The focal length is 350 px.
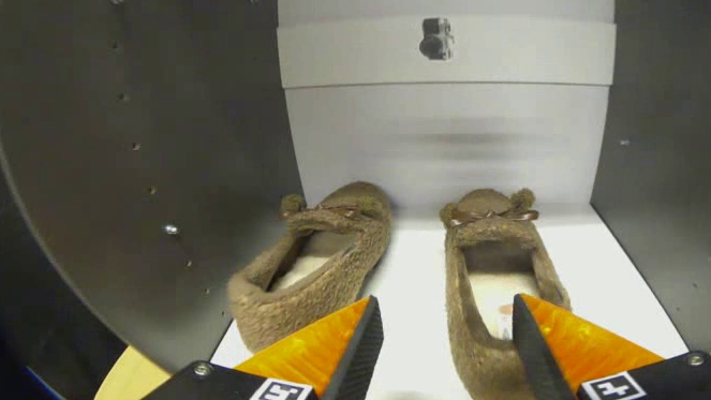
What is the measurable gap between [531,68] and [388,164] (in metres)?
0.18

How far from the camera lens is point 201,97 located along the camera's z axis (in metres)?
0.23

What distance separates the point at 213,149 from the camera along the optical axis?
0.824ft

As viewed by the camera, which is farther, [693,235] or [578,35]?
[578,35]

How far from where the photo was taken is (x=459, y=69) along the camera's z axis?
0.962ft

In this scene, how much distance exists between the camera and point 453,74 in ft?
0.98

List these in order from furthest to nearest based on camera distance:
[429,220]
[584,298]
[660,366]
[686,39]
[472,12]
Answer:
[429,220], [472,12], [584,298], [686,39], [660,366]

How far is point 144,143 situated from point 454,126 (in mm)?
273

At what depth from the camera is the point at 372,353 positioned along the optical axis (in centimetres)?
13.4

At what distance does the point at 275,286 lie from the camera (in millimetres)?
234

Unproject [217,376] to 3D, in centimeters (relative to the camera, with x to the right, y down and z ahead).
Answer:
(-4.4, 6.0, 8.5)

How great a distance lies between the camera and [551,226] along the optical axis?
31.8 cm

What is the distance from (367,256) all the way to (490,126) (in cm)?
19.0

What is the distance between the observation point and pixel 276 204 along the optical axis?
1.153 ft

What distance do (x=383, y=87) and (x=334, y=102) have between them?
0.177 feet

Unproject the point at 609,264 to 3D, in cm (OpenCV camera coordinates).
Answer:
(21.9, 7.5, 24.9)

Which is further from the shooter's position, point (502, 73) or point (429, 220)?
point (429, 220)
